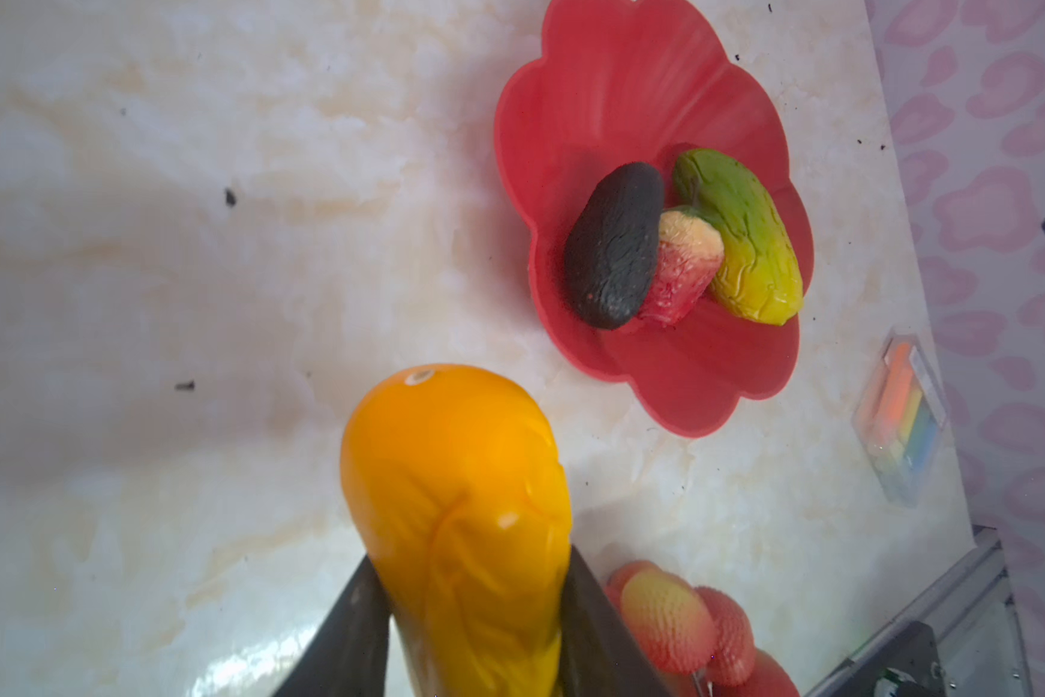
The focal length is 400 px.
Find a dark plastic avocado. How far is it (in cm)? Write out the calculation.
Position in the image: (612, 242)
Endpoints: (602, 328), (621, 166)
Apparent size = sqrt((621 - 602)^2 + (328 - 166)^2) = 163 px
Actual size ≈ 8.8 cm
Distance from the camera = focal length * actual size / apparent size = 400 * 8.8 / 163 = 21.6 cm
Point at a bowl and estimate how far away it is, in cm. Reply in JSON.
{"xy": [636, 90], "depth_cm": 28.1}
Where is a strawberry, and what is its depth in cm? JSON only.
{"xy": [691, 253], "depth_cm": 23.9}
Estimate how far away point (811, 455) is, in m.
0.348
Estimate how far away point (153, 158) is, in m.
0.176
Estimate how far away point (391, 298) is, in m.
0.211
